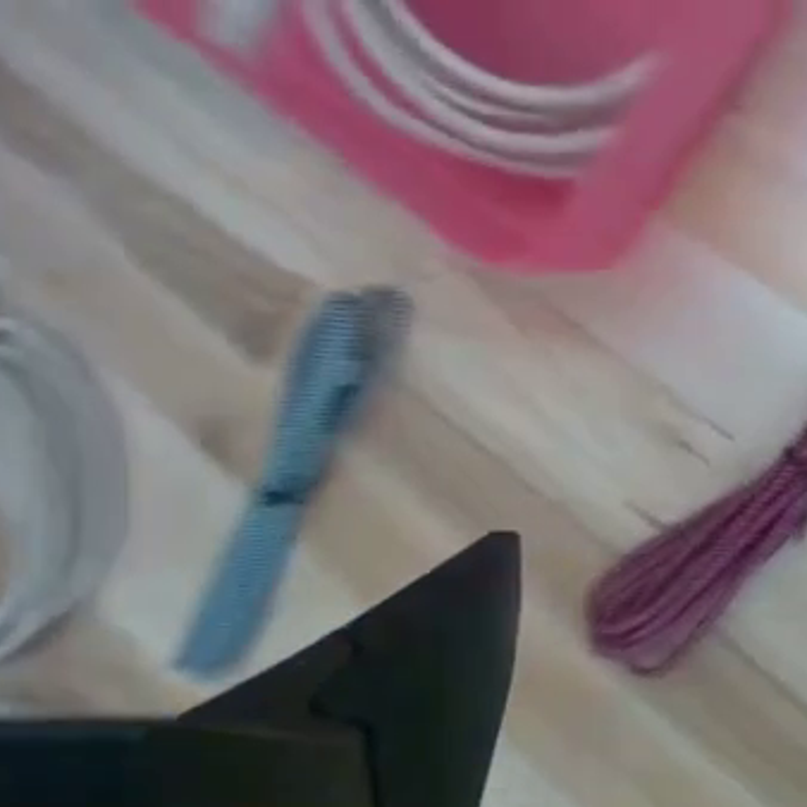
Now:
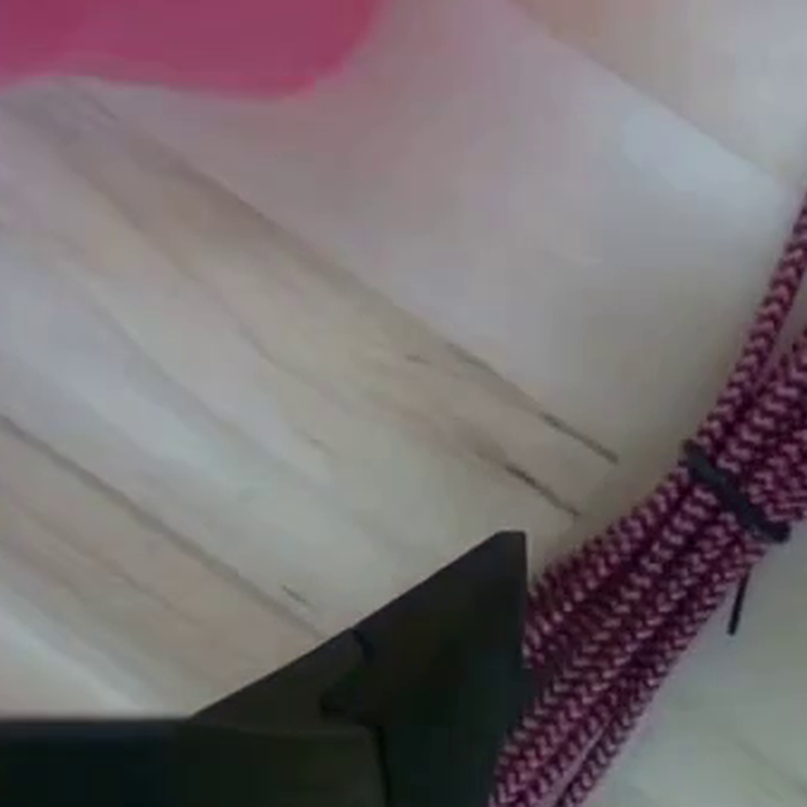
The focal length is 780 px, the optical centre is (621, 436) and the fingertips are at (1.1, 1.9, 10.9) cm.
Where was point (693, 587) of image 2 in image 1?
[780, 512]
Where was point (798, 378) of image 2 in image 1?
out of view
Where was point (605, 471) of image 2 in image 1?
[725, 444]
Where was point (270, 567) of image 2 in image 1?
[565, 495]
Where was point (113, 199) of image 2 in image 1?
[513, 318]
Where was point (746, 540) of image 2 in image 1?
out of view
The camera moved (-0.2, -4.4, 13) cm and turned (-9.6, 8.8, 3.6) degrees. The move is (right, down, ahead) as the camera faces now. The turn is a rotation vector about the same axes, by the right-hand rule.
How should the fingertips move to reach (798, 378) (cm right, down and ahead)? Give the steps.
In image 1: out of view, so can't triangulate
Estimated depth ≈ 10.2 cm
Right of the camera = (x − centre x) × depth / focal length = (798 − 621) × 10.2 / 780 = 2.3 cm
Down from the camera = (y − centre y) × depth / focal length = (378 − 436) × 10.2 / 780 = -0.8 cm
Offset = (right, down, depth) − fingertips = (2.3, -0.8, 10.2) − (1.1, 1.9, 10.9) = (1.2, -2.7, -0.7) cm
Between the fingers? no
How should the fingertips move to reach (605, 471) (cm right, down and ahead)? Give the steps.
In image 1: (725, 444)
Lens distortion: small
With the camera's turn undone = (725, 444) rotated by (9.6, -8.8, -3.6) degrees = (601, 310)
Shift in y = 310 − 471 = -161 px
Pixels from centre = 310 − 436 = -126 px
Depth = (focal length × move down − pixels from centre × move ahead) / shift = (780 × (-4.4) − (-126) × 13) / (-161) = (-3432 − (-1638)) / (-161) = -1794 / (-161) = 11.1 cm
Right of the camera = (x − centre x) × depth / focal length = (605 − 621) × 11.1 / 780 = -0.2 cm
Down from the camera = (y − centre y) × depth / focal length = (471 − 436) × 11.1 / 780 = 0.5 cm
Offset = (right, down, depth) − fingertips = (-0.2, 0.5, 11.1) − (1.1, 1.9, 10.9) = (-1.3, -1.4, 0.2) cm
Between the fingers? maybe
